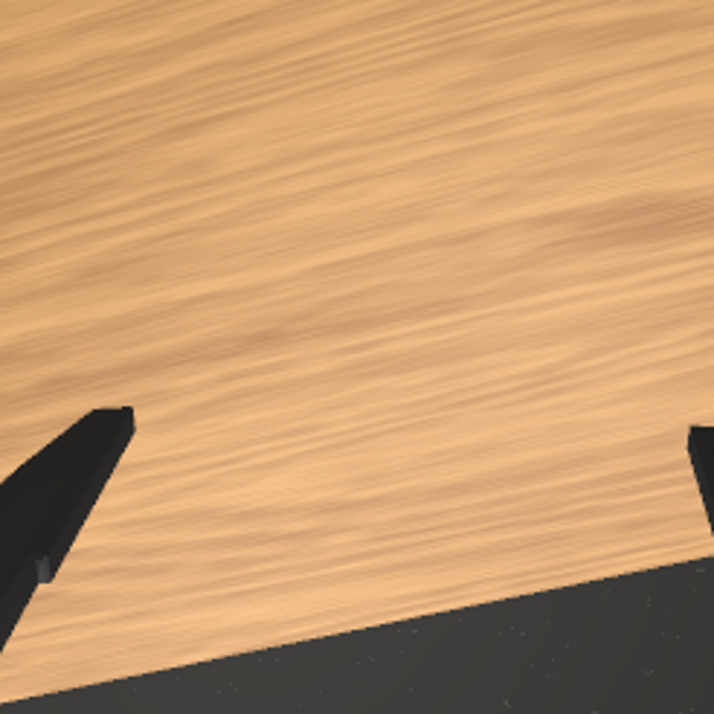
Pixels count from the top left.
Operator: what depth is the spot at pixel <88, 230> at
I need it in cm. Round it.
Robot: Depth: 26 cm.
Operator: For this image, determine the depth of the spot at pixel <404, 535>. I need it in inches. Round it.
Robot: 12 in or so.
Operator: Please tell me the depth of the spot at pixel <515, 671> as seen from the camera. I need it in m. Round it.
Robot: Around 1.38 m.
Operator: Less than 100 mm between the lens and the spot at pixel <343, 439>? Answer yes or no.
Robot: no
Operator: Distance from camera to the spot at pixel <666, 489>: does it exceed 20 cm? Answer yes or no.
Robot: yes
